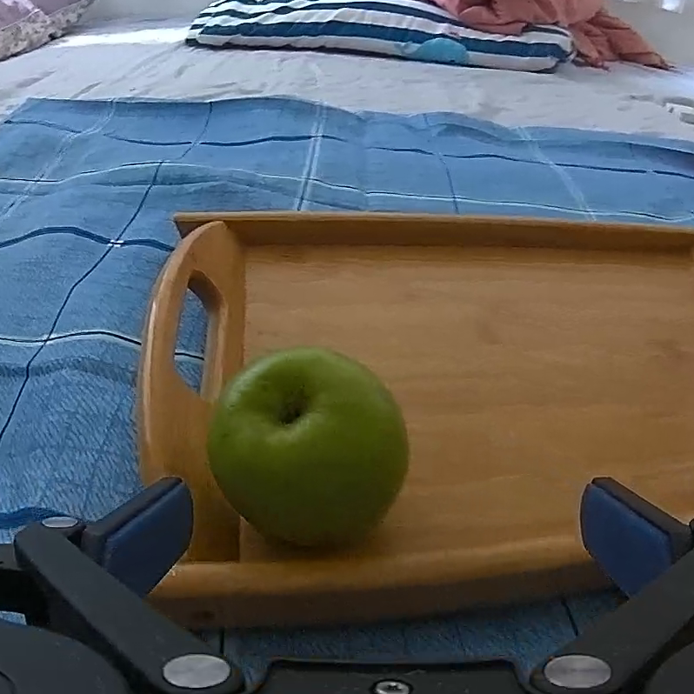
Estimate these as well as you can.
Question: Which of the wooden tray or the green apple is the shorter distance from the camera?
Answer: The green apple.

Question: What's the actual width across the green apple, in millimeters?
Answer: 60mm.

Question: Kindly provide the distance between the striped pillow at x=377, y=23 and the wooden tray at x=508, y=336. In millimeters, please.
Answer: 906mm.

